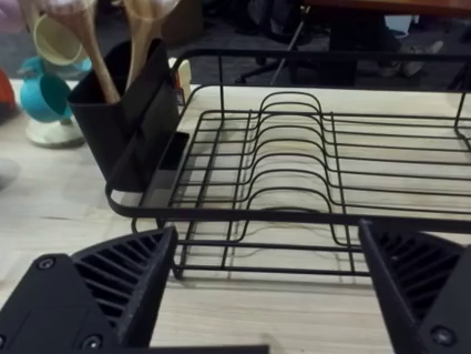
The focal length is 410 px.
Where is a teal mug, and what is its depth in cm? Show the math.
Position in the image: (44, 88)
Edges: (44, 66), (46, 123)
Span in the image = √((46 - 44)² + (123 - 66)²) = 57 px
True span ≈ 6.5 cm
Depth = focal length × true span / span in the image = 410 × 6.5 / 57 = 46.8 cm
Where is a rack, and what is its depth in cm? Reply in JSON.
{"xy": [288, 167], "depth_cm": 47.9}
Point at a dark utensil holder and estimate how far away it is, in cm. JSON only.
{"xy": [143, 117], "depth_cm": 37.6}
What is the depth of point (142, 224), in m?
0.41
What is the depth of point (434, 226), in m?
0.26
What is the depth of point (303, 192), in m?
0.45
